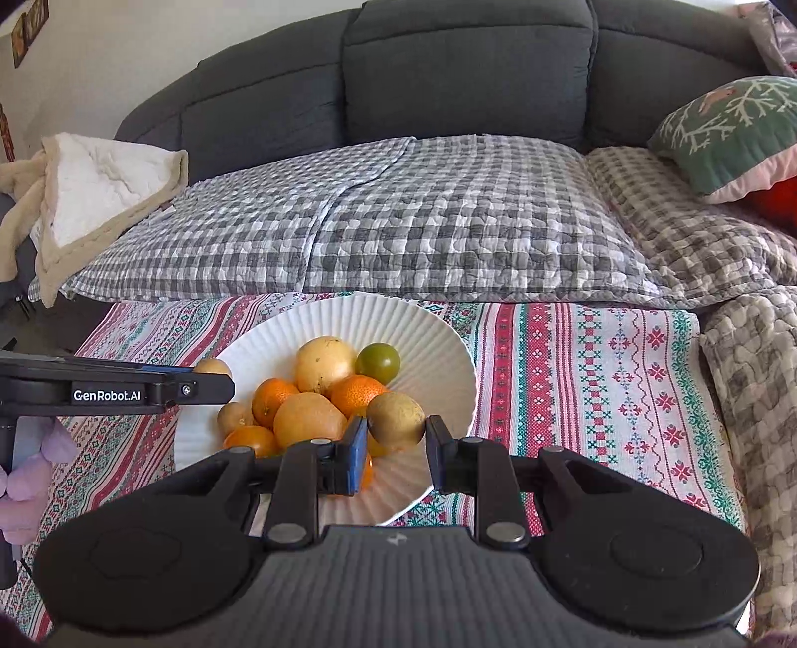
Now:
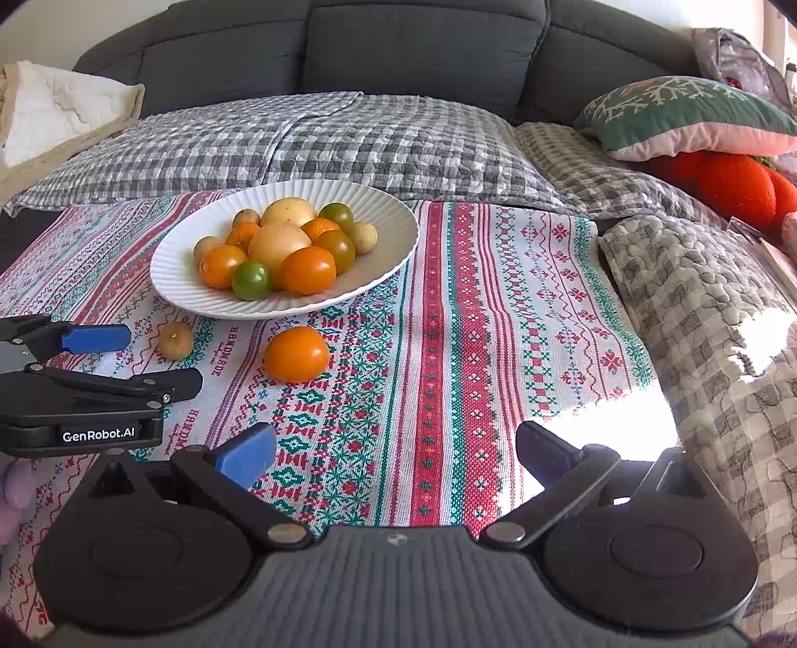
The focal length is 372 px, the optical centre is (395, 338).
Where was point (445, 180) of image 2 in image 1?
[513, 272]
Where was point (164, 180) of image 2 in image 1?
[202, 281]
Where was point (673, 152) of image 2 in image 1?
[769, 185]
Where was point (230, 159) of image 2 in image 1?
[266, 258]
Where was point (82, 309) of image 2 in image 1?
[125, 454]
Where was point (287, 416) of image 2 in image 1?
hidden
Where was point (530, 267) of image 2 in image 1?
[620, 402]
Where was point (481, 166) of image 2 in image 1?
[556, 246]
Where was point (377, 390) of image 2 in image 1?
hidden
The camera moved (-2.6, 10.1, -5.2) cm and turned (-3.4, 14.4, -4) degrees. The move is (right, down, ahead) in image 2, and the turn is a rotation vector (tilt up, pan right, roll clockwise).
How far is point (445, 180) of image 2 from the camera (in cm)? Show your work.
Match in image 1: (513, 272)
Lens distortion: too large to triangulate
Depth by eye: about 37.8 cm
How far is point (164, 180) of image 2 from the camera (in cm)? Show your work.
Match in image 1: (202, 281)
Lens distortion: too large to triangulate
Depth by eye: about 40.8 cm
